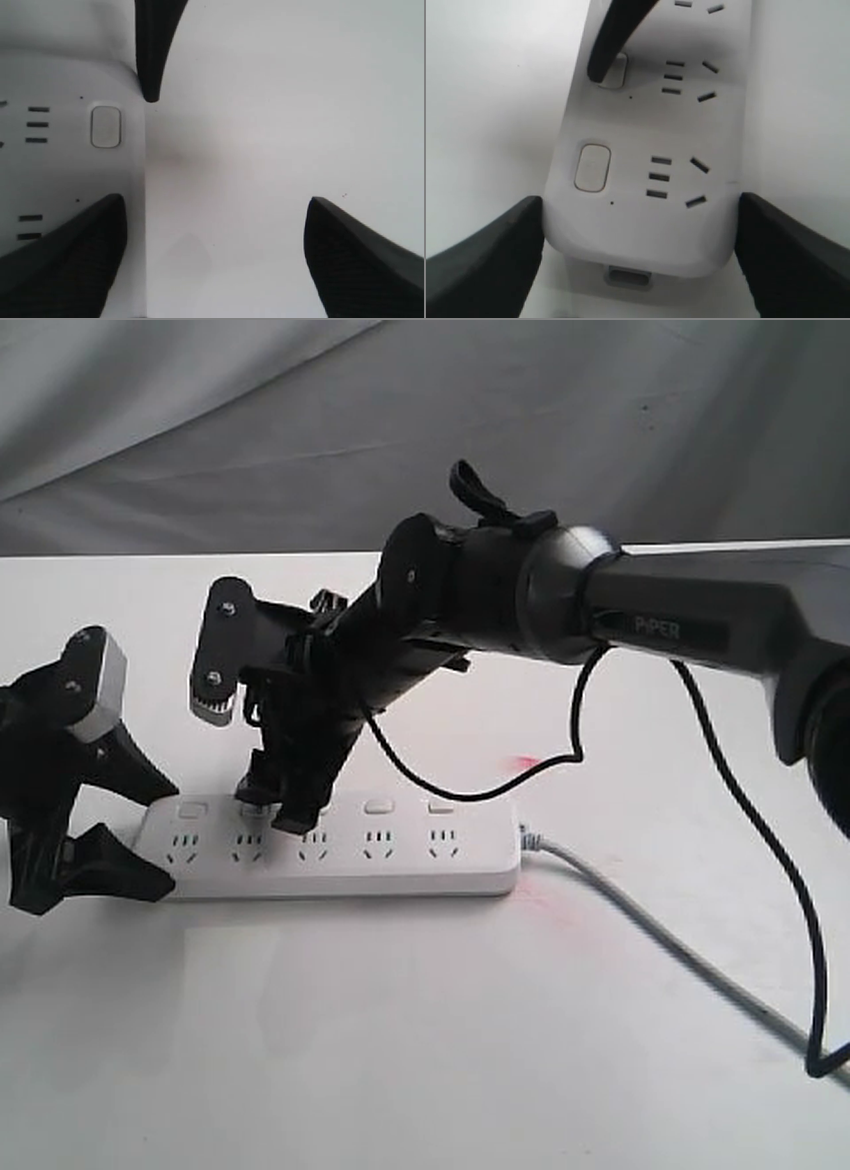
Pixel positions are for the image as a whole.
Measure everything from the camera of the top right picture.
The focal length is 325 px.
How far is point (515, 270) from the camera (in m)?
0.095
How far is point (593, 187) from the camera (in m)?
0.117
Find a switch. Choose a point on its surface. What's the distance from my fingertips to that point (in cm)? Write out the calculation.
Where the fingertips would meet: pixel (641, 231), depth: about 12.0 cm
Switch: pixel (616, 74), depth: about 13.1 cm
Ahead = object depth - fingertip depth = 13.1 - 12.0 = 1.1 cm
Right of the fingertips: about -1.0 cm
Down from the fingertips: about -6.0 cm
Distance = sqrt(ahead^2 + right^2 + down^2) = sqrt(1.1^2 + (-1.0)^2 + (-6.0)^2) = 6.2 cm
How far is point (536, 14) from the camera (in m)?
0.177
